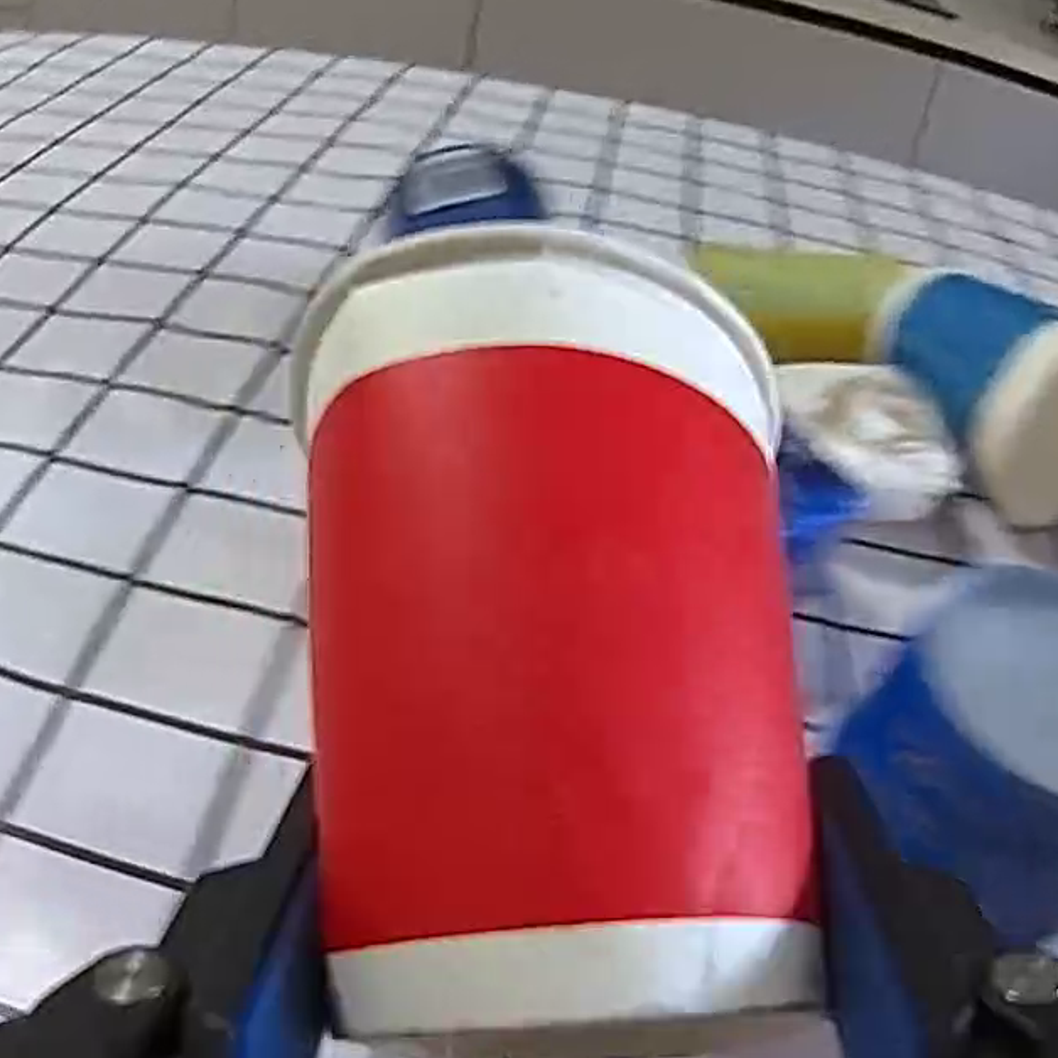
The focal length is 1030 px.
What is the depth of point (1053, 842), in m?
0.18
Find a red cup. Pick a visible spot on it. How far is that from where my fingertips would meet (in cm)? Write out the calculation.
Where the fingertips would meet: at (568, 782), depth ≈ 13.1 cm
Red cup: at (562, 800), depth ≈ 7.9 cm
Ahead = object depth - fingertip depth = 7.9 - 13.1 = -5.2 cm
Right of the fingertips ≈ 0.0 cm
Down from the fingertips ≈ -1.2 cm
Straight-line distance = sqrt(ahead^2 + right^2 + down^2) = sqrt((-5.2)^2 + 0.0^2 + (-1.2)^2) = 5.3 cm
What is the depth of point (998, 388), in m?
0.29
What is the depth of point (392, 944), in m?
0.08
